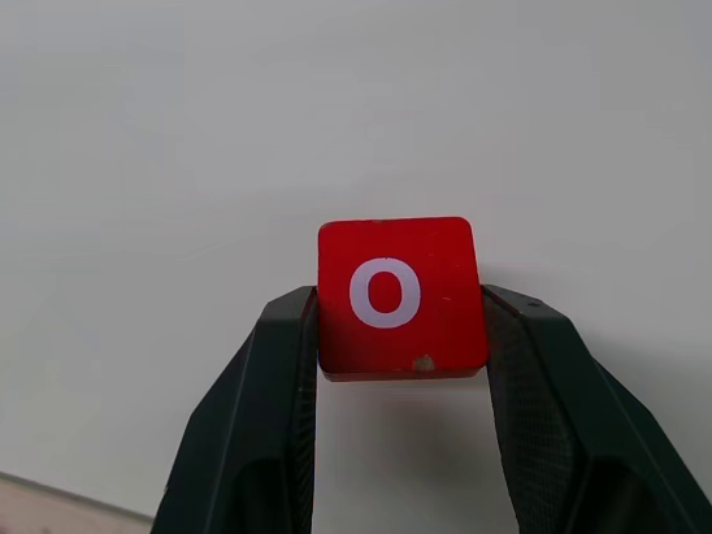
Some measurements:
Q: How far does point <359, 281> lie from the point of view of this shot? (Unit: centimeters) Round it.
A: about 10 centimeters
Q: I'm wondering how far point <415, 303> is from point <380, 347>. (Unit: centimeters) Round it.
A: about 1 centimeter
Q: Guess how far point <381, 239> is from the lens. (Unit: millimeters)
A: about 99 millimeters
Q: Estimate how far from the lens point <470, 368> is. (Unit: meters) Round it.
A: about 0.09 meters
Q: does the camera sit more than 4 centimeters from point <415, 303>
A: yes
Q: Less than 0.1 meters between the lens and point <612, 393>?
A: yes
